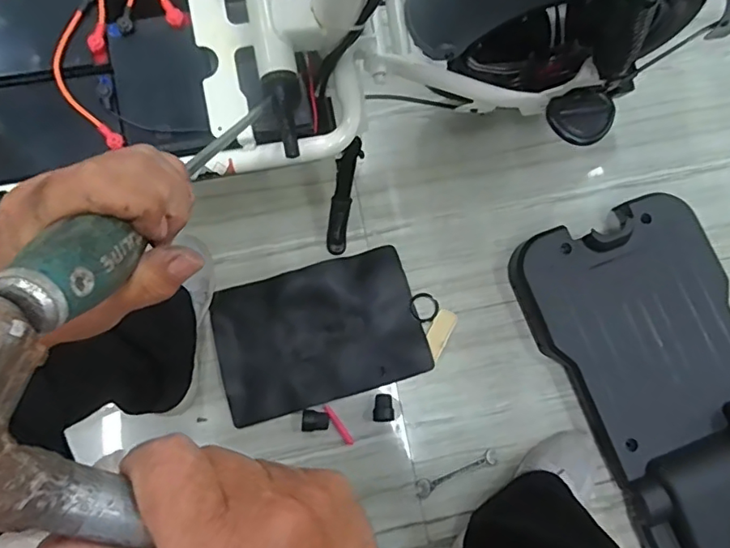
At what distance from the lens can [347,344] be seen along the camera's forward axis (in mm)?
768

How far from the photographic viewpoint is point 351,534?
0.203 meters

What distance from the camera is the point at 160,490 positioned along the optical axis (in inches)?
6.85

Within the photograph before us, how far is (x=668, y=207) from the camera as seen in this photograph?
0.777 m

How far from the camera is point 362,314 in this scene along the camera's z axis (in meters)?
0.778

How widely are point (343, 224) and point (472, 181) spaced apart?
21.5 centimetres

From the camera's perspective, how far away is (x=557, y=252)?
29.75 inches

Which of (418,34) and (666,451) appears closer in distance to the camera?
(418,34)

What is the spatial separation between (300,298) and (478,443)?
326mm

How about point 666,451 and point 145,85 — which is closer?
point 145,85

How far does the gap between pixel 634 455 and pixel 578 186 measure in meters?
0.405

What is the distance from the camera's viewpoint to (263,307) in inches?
30.80

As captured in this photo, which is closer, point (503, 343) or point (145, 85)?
point (145, 85)

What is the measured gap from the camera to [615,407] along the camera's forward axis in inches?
28.59

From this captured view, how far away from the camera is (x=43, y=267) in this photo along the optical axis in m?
0.190

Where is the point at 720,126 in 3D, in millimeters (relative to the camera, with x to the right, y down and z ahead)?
(590, -244, 859)

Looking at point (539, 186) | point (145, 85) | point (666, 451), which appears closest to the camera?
point (145, 85)

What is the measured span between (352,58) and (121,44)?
0.250 metres

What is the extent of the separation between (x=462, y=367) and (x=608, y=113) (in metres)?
0.394

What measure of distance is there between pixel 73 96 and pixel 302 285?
365 millimetres

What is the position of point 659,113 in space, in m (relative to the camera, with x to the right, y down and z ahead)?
(0.488, -0.266, 0.861)

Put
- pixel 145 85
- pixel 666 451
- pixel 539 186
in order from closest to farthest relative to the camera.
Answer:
1. pixel 145 85
2. pixel 666 451
3. pixel 539 186

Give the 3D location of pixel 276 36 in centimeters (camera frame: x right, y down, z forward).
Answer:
(-9.0, -24.2, 54.3)
